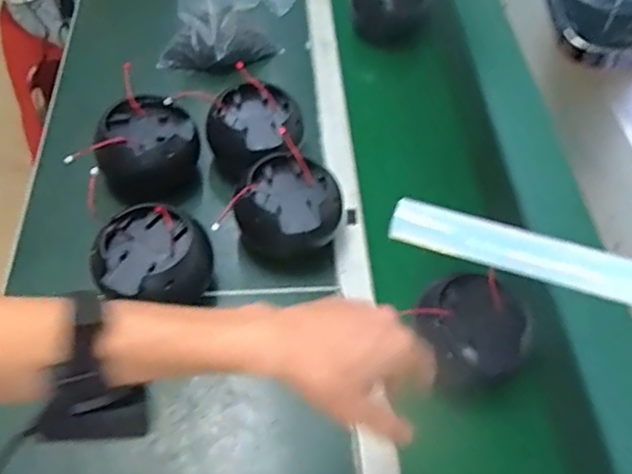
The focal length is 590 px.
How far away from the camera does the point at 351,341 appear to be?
0.387 metres

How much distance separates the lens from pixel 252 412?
62.6 centimetres

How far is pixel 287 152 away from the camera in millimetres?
737

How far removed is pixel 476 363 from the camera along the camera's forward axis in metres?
0.601

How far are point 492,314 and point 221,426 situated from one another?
30.7 cm

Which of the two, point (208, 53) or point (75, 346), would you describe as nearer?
point (75, 346)

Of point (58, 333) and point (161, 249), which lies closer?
point (58, 333)

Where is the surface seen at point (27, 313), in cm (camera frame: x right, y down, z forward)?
(-16.4, 4.4, 33.6)

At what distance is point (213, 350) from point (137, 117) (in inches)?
19.47

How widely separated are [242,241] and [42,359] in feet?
1.401

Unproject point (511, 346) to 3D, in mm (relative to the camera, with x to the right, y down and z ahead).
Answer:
(199, 112, 603)

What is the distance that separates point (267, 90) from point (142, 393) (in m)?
0.515

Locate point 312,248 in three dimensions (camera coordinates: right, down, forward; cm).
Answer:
(-0.4, 1.4, 71.7)

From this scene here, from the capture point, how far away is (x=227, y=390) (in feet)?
2.087

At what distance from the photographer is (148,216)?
666 mm

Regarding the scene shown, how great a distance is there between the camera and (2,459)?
58.3 cm

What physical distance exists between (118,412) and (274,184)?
39.2cm

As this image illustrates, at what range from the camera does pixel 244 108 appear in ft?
2.583

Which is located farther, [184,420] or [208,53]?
[208,53]

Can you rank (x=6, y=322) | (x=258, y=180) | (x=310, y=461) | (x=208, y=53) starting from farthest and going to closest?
(x=208, y=53) > (x=258, y=180) > (x=310, y=461) > (x=6, y=322)

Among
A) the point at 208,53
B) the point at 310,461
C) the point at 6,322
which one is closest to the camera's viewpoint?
the point at 6,322

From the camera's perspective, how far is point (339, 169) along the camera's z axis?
2.740 ft

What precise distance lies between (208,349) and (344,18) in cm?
79.8
